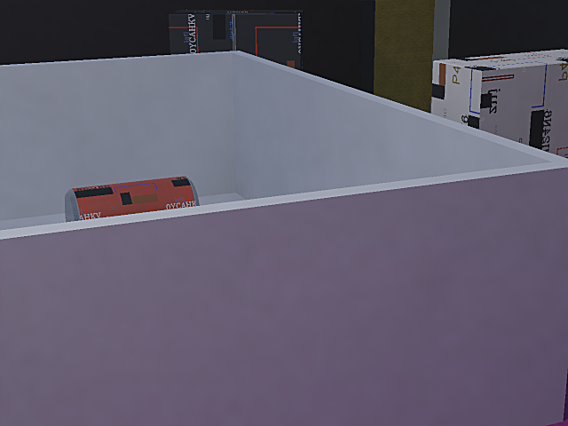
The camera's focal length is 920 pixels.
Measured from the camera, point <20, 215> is 100.9 cm away.
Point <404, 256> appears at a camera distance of 50.7 cm.
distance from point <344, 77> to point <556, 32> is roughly 40.5 cm
